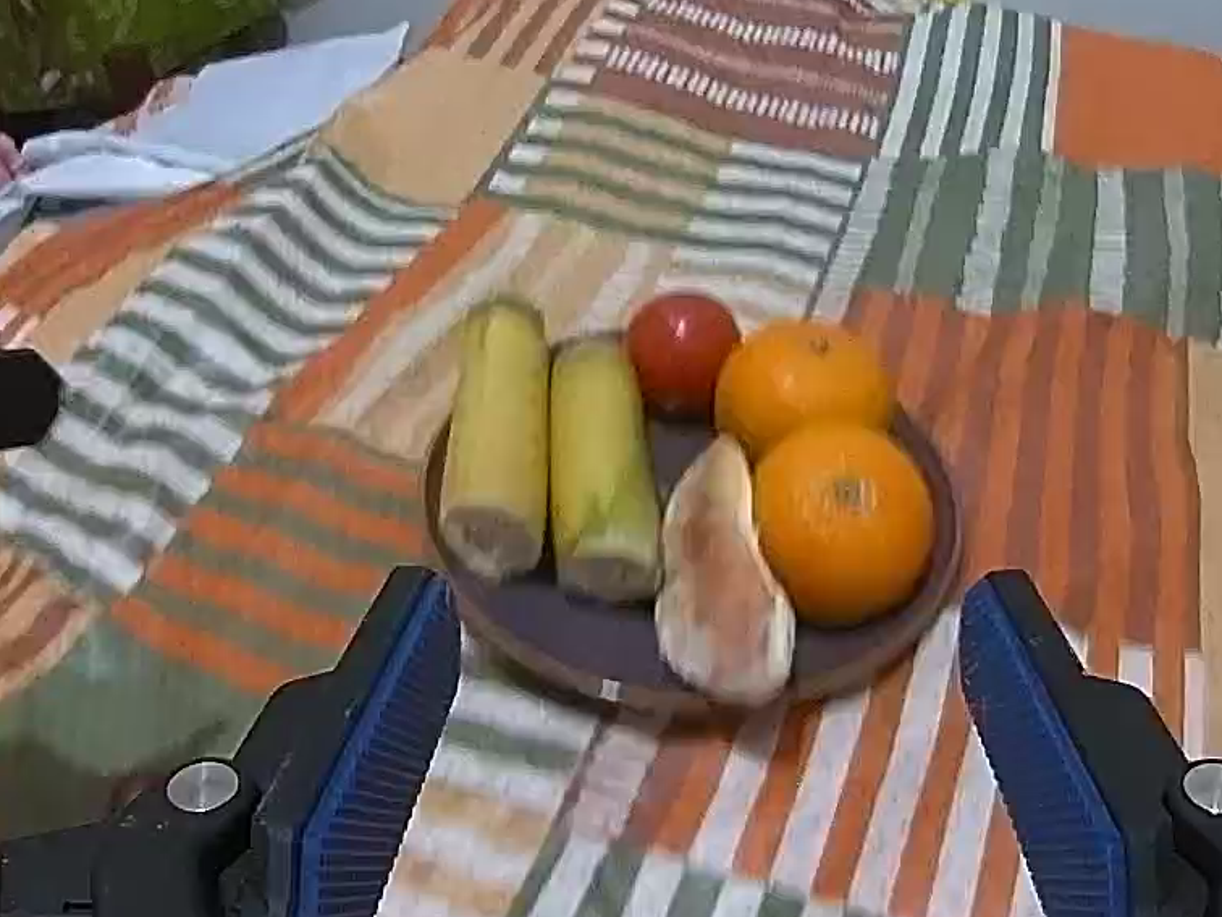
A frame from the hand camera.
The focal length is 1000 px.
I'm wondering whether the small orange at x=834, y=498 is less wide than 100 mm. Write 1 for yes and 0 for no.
1

